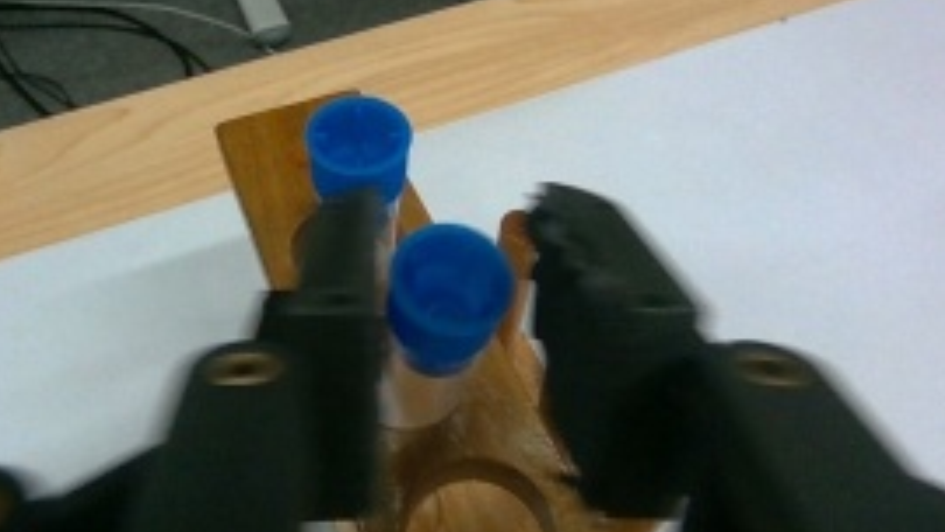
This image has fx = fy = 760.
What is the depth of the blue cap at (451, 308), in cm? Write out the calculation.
True size ≈ 1.9 cm
Endpoints: (451, 225), (451, 372)
Size in pixels = 372 - 225 = 147 px
Depth = focal length * true size / size in pixels = 760 * 1.9 / 147 = 9.8 cm
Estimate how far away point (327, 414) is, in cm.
7.7
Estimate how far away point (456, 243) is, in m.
0.095
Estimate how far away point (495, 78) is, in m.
0.349
